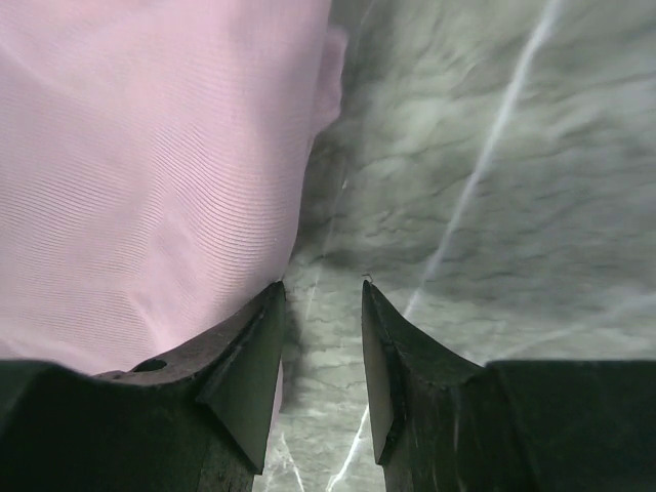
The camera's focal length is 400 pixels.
### In which direction and by how much should the end effector translate sideways to align with the pink cloth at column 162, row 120? Give it in inches. Reply in plain English.
Something like 2.2 inches to the left.

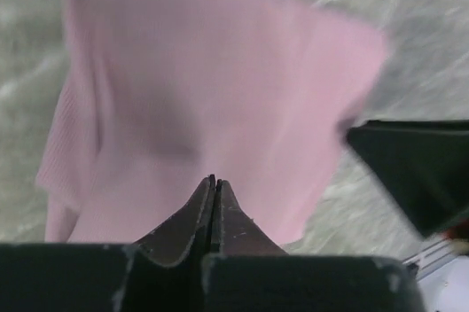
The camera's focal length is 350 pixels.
### In which direction and by how much should the end effector translate sideways to align with the pink cloth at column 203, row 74? Give it in inches. Reply in plain English.
Something like 0.4 inches to the left.

